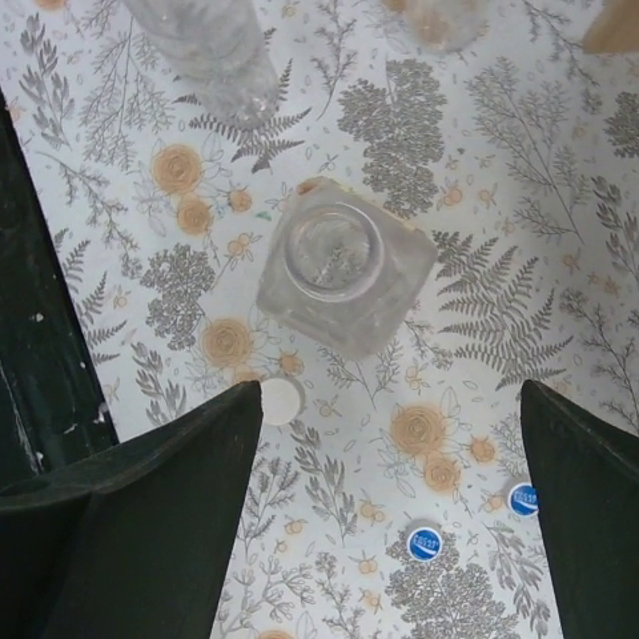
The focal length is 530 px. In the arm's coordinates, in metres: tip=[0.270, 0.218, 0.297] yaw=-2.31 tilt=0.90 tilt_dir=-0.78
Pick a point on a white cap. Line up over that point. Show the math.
White cap: at (282, 398)
Going straight down, the gripper lands at: (380, 359)
Gap right in the picture ≈ -0.077 m
Gap up in the picture ≈ -0.031 m
Picture right, in the arm's axes = (cos(yaw), sin(yaw)) = (cos(-2.31), sin(-2.31)) = (-0.674, -0.739)
Picture up, in the arm's axes = (-sin(yaw), cos(yaw)) = (0.739, -0.674)
Move = gap right × picture right + gap up × picture up = -0.077 × (-0.674, -0.739) + (-0.031) × (0.739, -0.674) = (0.029, 0.078) m
Goal = tip + move = (0.270, 0.218) + (0.029, 0.078) = (0.299, 0.296) m
Length of the move = √(0.029² + 0.078²) = 0.083 m
Lined up before moving (within 0.02 m)? 0.083 ≥ 0.02, so no
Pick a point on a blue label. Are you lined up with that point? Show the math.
Blue label: at (425, 542)
Going straight down, the gripper lands at: (380, 359)
Gap right in the picture ≈ 0.036 m
Gap up in the picture ≈ -0.146 m
Picture right, in the arm's axes = (cos(yaw), sin(yaw)) = (cos(-2.31), sin(-2.31)) = (-0.674, -0.739)
Picture up, in the arm's axes = (-sin(yaw), cos(yaw)) = (0.739, -0.674)
Move = gap right × picture right + gap up × picture up = 0.036 × (-0.674, -0.739) + (-0.146) × (0.739, -0.674) = (-0.132, 0.072) m
Goal = tip + move = (0.270, 0.218) + (-0.132, 0.072) = (0.138, 0.290) m
Length of the move = √((-0.132)² + 0.072²) = 0.150 m
Lined up (within 0.02 m)? 0.150 ≥ 0.02, so no
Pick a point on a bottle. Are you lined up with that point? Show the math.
Bottle: at (209, 39)
Going straight down, the gripper lands at: (380, 359)
Gap right in the picture ≈ -0.100 m
Gap up in the picture ≈ 0.188 m
Picture right, in the arm's axes = (cos(yaw), sin(yaw)) = (cos(-2.31), sin(-2.31)) = (-0.674, -0.739)
Picture up, in the arm's axes = (-sin(yaw), cos(yaw)) = (0.739, -0.674)
Move = gap right × picture right + gap up × picture up = -0.100 × (-0.674, -0.739) + 0.188 × (0.739, -0.674) = (0.206, -0.053) m
Goal = tip + move = (0.270, 0.218) + (0.206, -0.053) = (0.476, 0.165) m
Length of the move = √(0.206² + (-0.053)²) = 0.213 m
Lined up (within 0.02 m)? 0.213 ≥ 0.02, so no
